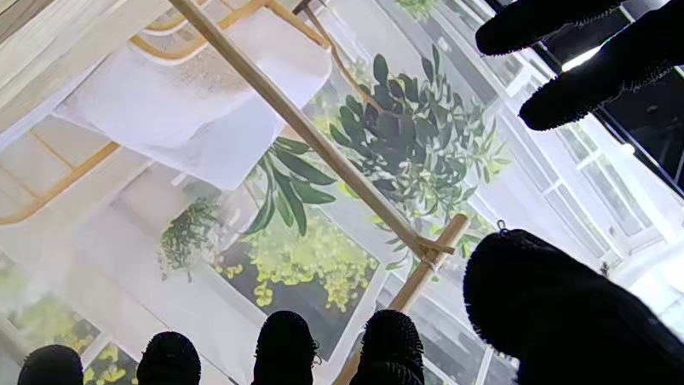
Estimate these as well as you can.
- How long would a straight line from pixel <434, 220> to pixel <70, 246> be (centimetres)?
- Approximately 50.3 cm.
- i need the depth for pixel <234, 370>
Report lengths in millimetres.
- Approximately 505 mm.
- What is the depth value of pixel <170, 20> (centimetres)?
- Approximately 57.5 cm.
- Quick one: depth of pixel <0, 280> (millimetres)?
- Approximately 407 mm.
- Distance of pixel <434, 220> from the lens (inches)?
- Approximately 28.6 in.
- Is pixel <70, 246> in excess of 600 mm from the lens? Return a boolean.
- False
